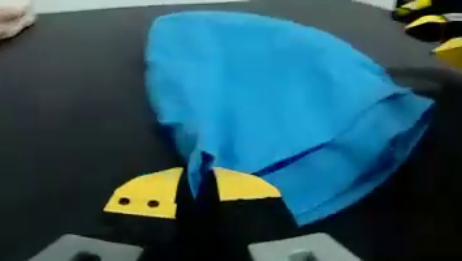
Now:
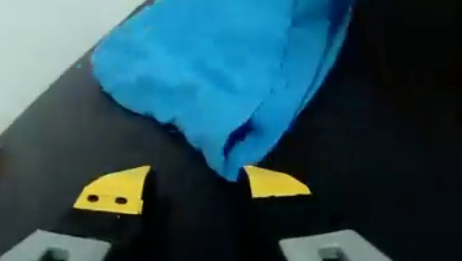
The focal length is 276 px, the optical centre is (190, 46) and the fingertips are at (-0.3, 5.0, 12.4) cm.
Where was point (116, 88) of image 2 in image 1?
[155, 65]
